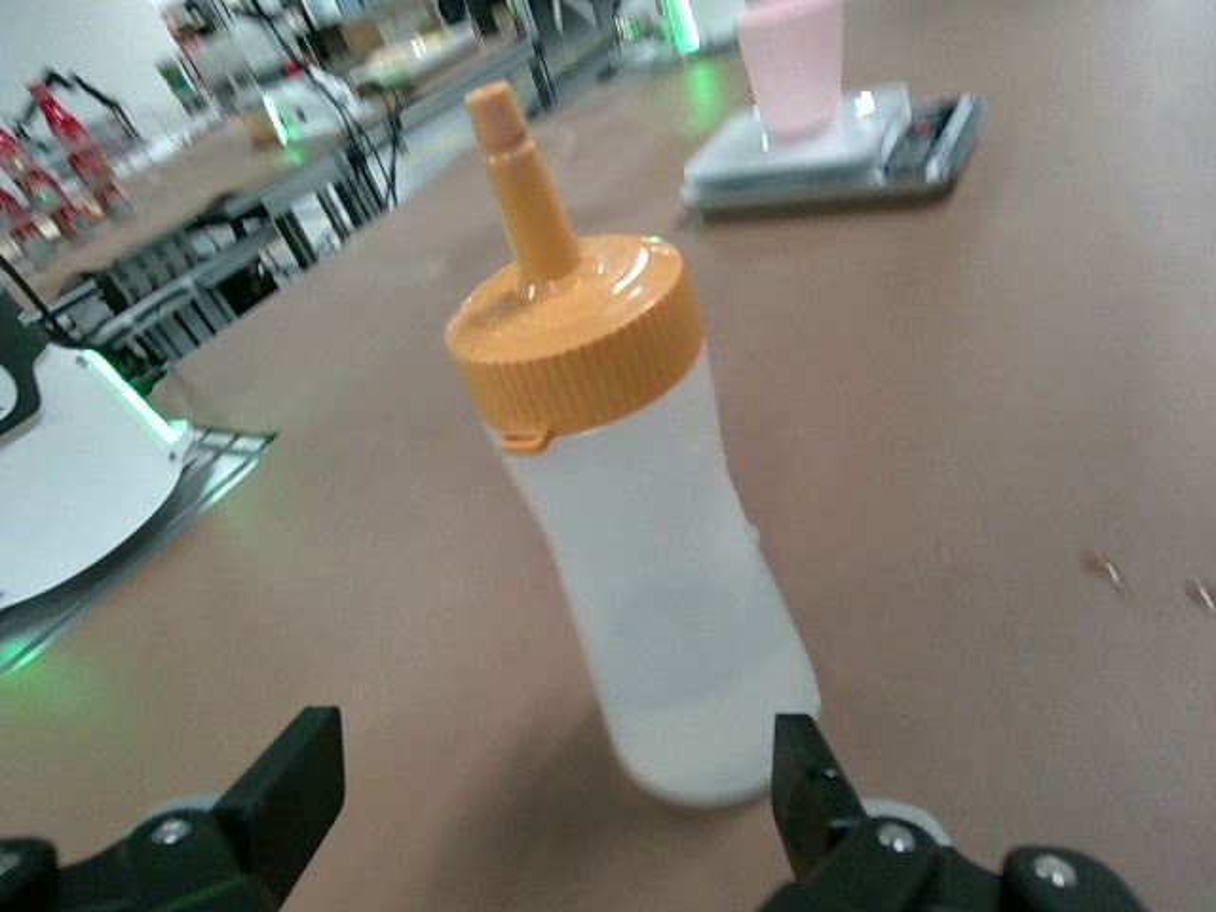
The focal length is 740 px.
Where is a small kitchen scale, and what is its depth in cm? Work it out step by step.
Pixel: (893, 147)
Edge pixels: (691, 157), (976, 138)
Size in the image = √((976 − 691)² + (157 − 138)²) = 286 px
Physical size ≈ 20.6 cm
Distance from the camera = focal length × physical size / size in the image = 740 × 20.6 / 286 = 53.3 cm
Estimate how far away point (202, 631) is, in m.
0.366
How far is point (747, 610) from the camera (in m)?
0.198
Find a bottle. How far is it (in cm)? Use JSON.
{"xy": [576, 346], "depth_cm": 13.6}
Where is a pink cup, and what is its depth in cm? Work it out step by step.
Pixel: (791, 38)
Edge pixels: (747, 69), (840, 69)
Size in the image = 840 − 747 = 93 px
Physical size ≈ 6.7 cm
Distance from the camera = focal length × physical size / size in the image = 740 × 6.7 / 93 = 53.3 cm
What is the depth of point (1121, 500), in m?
0.264
